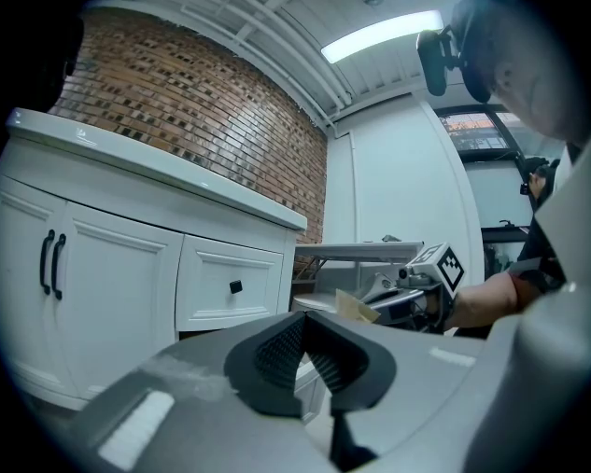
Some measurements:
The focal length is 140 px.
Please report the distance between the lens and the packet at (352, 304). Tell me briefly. It's about 158 mm away.
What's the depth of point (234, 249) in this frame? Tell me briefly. I'd estimate 347 mm.
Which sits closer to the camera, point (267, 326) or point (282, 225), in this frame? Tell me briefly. That would be point (267, 326).
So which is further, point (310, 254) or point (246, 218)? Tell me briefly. Point (310, 254) is further away.
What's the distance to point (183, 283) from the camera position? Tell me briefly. 260 mm.
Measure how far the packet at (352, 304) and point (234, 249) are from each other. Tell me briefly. Just about 300 mm.
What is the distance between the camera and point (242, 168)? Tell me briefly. Maybe 832 mm.
